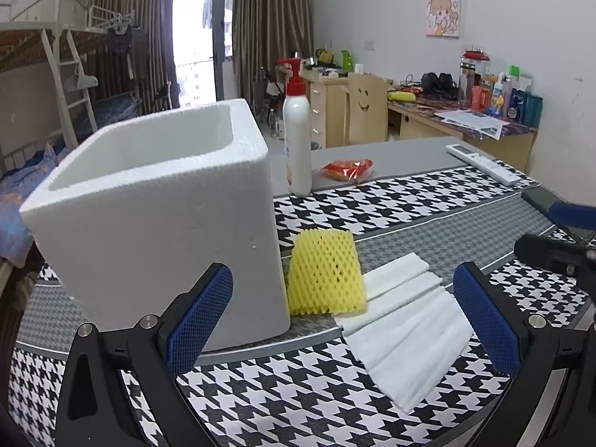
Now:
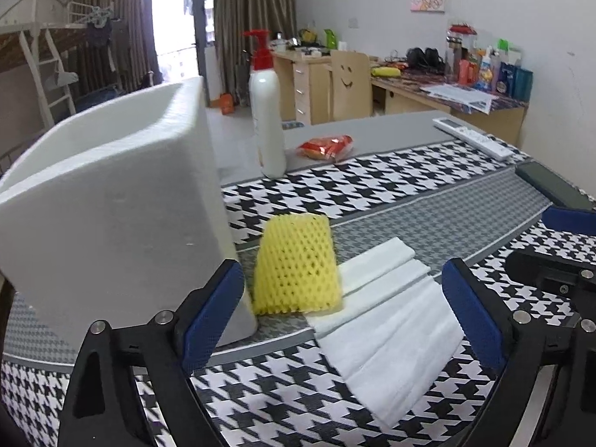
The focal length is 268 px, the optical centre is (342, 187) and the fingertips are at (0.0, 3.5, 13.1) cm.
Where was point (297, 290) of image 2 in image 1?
[328, 294]
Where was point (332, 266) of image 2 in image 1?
[357, 274]
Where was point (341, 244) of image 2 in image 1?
[364, 256]
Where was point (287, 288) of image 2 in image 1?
[319, 292]
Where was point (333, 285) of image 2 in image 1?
[359, 290]
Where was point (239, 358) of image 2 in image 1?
[273, 352]
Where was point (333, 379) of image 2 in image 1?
[358, 371]
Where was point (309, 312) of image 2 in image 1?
[337, 313]
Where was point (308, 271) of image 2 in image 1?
[337, 278]
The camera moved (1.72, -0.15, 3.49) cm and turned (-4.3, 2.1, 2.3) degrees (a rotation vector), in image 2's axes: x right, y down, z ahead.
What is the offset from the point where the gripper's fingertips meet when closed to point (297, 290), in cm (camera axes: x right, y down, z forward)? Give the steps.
In image 1: (328, 294)
Lens distortion: too large to triangulate
Depth ≈ 19.4 cm
Right of the camera ≈ -3.4 cm
Down from the camera ≈ 8.0 cm
Offset = (right, down, depth) − fingertips = (-3.4, 8.0, 19.4) − (0.0, 3.5, 13.1) = (-3.4, 4.5, 6.3) cm
Is that point where the fingertips would close? no
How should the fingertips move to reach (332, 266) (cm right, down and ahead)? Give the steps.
In image 1: (357, 274)
Lens distortion: too large to triangulate
Depth ≈ 21.7 cm
Right of the camera ≈ -0.9 cm
Down from the camera ≈ 6.6 cm
Offset = (right, down, depth) − fingertips = (-0.9, 6.6, 21.7) − (0.0, 3.5, 13.1) = (-0.9, 3.1, 8.6) cm
Is that point where the fingertips would close? no
